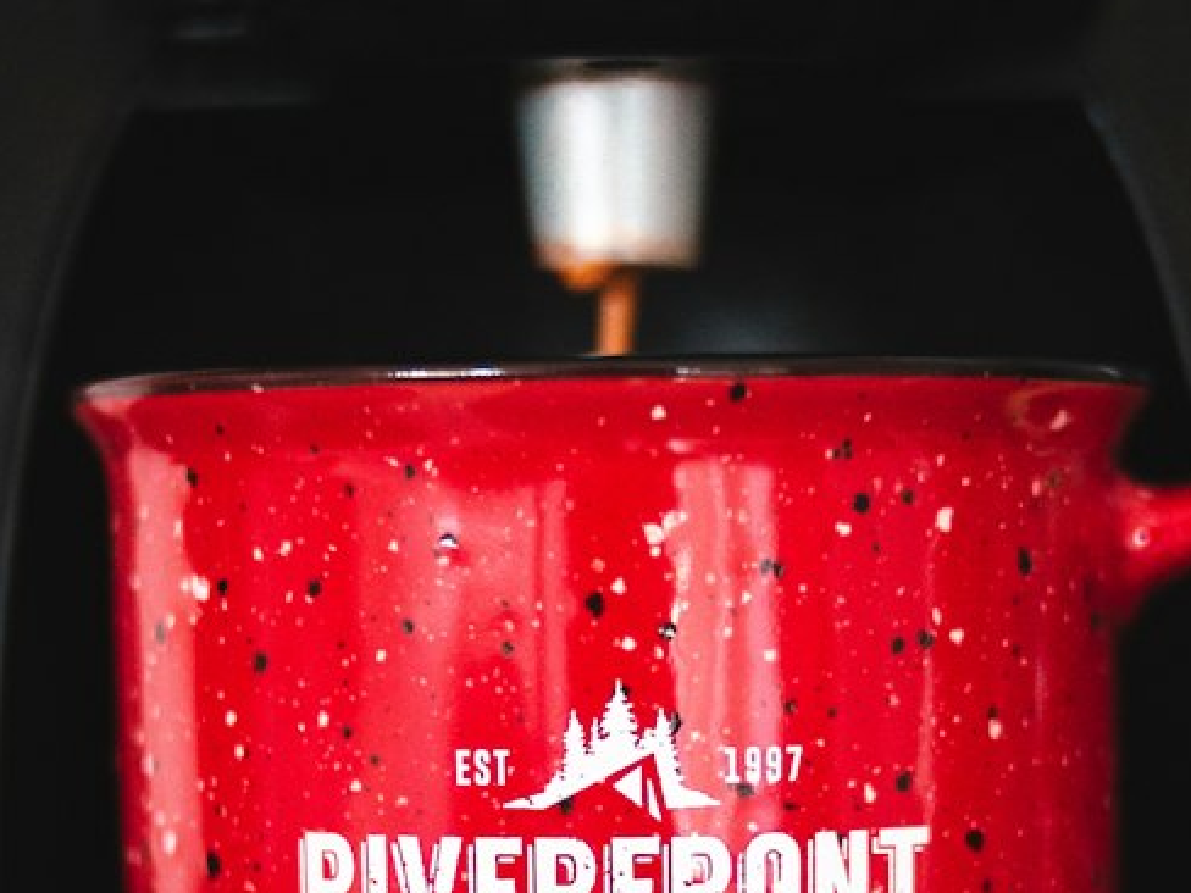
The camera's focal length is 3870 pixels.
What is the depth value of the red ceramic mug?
38.0 centimeters
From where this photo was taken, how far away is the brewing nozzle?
40.7 centimeters
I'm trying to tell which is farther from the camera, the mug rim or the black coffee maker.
the black coffee maker
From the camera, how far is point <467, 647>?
38.2 centimeters
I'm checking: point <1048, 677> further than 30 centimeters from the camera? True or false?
true
